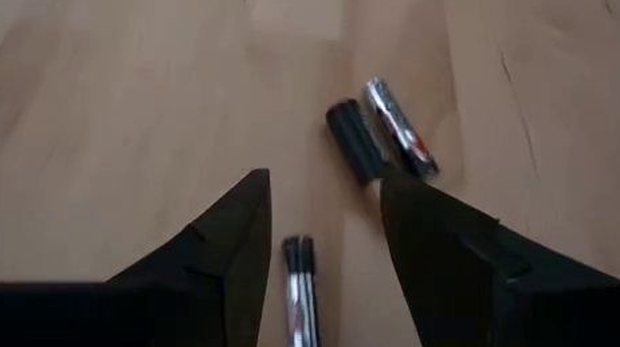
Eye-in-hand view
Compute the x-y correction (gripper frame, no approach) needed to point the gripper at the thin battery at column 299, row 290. left: 0.006 metres, then down: 0.041 metres
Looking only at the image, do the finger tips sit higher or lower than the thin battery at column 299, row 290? higher
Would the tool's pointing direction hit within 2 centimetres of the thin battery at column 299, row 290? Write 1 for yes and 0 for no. 0
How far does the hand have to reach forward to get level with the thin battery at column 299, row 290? 0.010 metres
